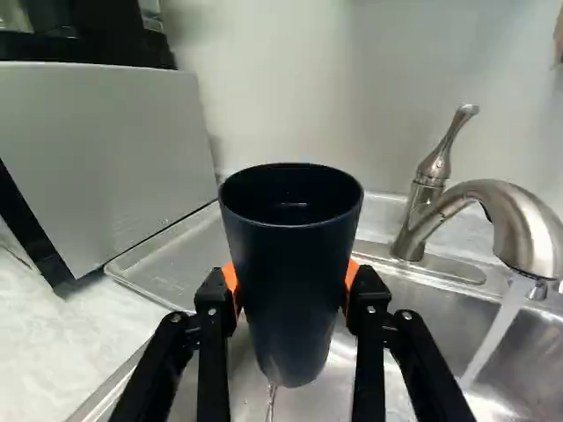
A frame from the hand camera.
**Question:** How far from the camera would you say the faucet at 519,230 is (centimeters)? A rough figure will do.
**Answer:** 16 cm

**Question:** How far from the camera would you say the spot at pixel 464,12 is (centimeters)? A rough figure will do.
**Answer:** 31 cm

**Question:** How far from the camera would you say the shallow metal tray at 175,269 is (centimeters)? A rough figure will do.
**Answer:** 39 cm

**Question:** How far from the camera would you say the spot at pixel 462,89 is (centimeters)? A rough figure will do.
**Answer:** 35 cm

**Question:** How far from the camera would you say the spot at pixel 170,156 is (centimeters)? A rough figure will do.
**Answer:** 43 cm

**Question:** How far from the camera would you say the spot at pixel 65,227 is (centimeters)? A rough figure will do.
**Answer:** 30 cm

